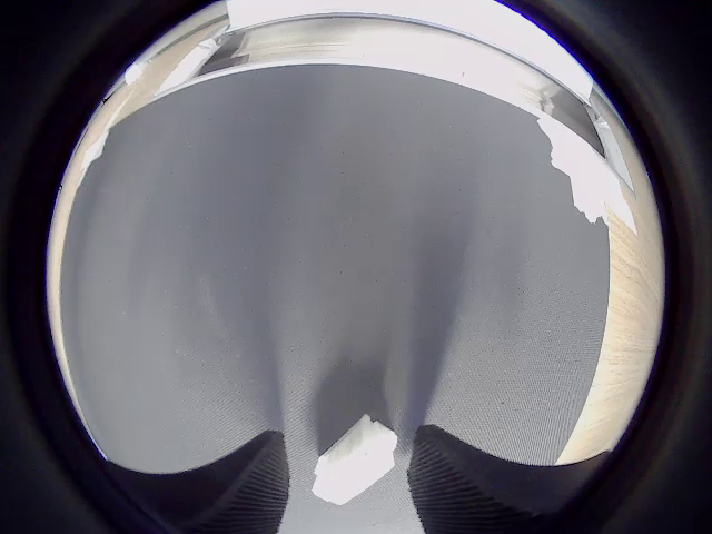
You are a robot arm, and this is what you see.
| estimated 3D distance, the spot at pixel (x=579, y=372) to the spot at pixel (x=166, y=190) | 18.2 cm. |
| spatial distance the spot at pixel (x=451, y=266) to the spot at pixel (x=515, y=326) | 3.0 cm. |
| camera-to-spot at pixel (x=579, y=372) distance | 8.3 cm. |
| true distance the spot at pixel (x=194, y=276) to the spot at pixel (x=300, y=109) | 7.0 cm. |
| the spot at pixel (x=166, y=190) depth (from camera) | 9.6 cm. |
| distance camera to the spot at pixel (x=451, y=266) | 9.0 cm. |
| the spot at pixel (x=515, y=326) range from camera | 8.7 cm. |
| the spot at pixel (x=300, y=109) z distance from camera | 9.7 cm. |
